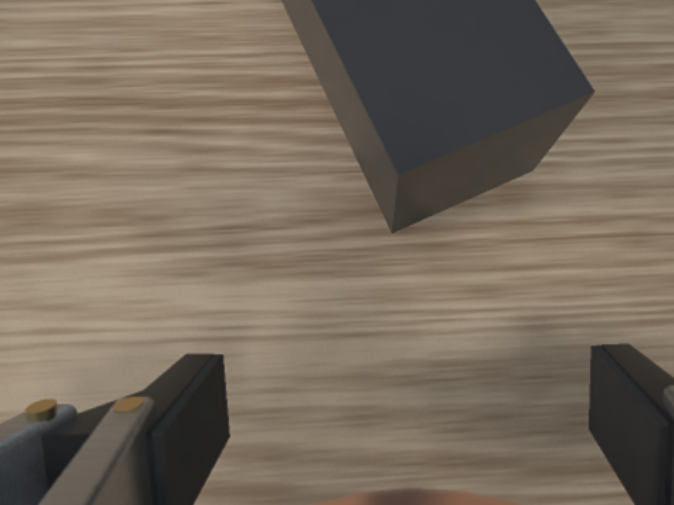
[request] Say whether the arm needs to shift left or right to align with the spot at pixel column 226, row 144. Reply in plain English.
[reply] To center on the spot at pixel column 226, row 144, the arm must translate left.
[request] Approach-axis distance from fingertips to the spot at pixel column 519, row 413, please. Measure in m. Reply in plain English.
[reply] The fingertips would draw even with the spot at pixel column 519, row 413 after a forward move of 0.027 m.
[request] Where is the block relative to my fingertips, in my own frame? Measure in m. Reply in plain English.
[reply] For the jaws to reach the block, they need to travel 0.000 m to the left, 0.088 m up and 0.024 m forward.
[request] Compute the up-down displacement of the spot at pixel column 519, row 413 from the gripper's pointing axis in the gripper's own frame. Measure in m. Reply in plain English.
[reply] In the gripper frame, the vertical correction needed to align with the spot at pixel column 519, row 413 is 0.021 m down.
